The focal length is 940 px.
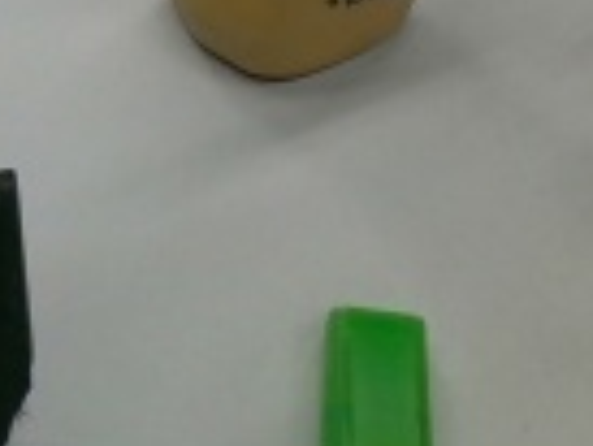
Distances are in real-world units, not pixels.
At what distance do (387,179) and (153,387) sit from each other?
0.093m

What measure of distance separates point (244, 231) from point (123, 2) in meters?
0.103

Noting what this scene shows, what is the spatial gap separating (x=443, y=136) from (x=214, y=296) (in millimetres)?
92

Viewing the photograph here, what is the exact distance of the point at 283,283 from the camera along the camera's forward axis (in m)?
0.241

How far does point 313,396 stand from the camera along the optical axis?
22.1cm

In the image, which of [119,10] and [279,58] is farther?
[119,10]

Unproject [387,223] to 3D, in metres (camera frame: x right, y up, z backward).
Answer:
(0.025, 0.000, -0.259)

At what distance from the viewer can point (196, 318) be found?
0.231 metres

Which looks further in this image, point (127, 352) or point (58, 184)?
point (58, 184)

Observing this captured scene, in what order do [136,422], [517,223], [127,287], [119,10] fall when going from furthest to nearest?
1. [119,10]
2. [517,223]
3. [127,287]
4. [136,422]

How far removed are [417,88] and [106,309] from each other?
125 millimetres

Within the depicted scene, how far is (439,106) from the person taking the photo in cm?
29.2

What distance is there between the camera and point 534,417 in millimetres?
225

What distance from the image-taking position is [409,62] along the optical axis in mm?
304

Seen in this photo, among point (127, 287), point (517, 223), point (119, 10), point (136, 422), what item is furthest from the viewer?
point (119, 10)

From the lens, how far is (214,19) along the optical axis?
0.908 ft

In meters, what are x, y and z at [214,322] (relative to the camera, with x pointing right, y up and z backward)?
(-0.020, -0.024, -0.230)

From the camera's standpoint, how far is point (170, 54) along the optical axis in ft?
0.958

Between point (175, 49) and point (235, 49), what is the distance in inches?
0.97

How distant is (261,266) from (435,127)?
0.077 metres

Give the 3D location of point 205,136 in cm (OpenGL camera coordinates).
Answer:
(-2.6, 2.5, -27.1)

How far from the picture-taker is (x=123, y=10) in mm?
302
